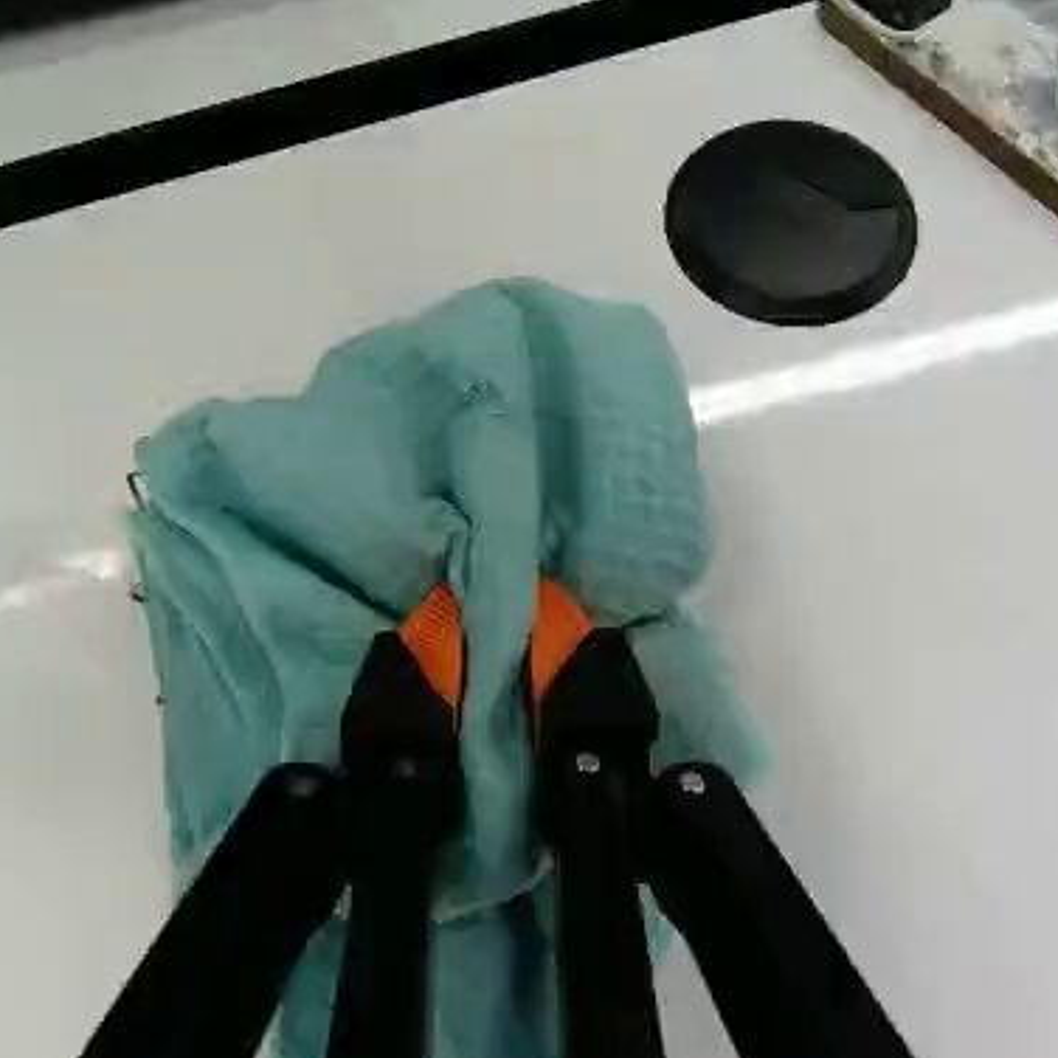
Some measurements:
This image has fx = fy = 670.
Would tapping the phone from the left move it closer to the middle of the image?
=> no
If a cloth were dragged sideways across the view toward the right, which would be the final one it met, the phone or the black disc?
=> the phone
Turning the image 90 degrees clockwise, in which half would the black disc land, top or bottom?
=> bottom
